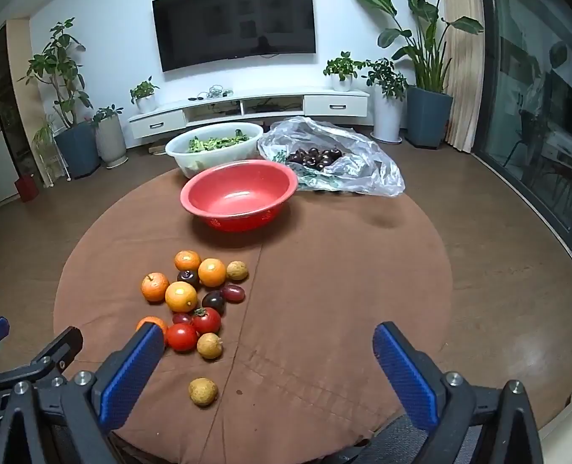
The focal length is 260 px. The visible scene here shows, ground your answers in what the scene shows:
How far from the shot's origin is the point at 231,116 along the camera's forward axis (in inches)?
79.85

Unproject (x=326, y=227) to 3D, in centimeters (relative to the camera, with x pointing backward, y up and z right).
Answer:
(-41.8, 0.8, 6.6)

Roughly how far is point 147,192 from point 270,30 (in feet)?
6.681

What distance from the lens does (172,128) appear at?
192.8 centimetres

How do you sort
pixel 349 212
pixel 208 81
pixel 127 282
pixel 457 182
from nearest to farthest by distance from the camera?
pixel 127 282 → pixel 349 212 → pixel 457 182 → pixel 208 81

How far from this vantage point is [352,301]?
0.987 ft

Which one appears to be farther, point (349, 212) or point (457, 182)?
point (457, 182)

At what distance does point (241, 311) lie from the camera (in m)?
0.293

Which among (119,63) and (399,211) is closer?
(399,211)

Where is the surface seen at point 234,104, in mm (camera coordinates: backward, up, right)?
(-2074, 1149, -436)

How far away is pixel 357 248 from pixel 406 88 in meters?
2.206

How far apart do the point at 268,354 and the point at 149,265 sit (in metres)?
0.236

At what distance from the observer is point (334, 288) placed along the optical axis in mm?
319

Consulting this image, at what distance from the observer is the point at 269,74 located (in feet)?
6.583

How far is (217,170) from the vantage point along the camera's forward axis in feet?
1.568

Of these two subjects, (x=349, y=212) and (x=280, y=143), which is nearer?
(x=349, y=212)

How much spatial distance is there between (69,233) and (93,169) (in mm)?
1091

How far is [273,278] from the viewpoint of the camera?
33.4cm

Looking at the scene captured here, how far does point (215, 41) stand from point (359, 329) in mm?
2386

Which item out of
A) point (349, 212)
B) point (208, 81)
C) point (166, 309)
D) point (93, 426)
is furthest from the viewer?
point (208, 81)

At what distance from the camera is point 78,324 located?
0.262 m

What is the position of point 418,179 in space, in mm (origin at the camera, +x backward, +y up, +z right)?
(-1588, 373, 910)

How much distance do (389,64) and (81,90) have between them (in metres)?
2.836
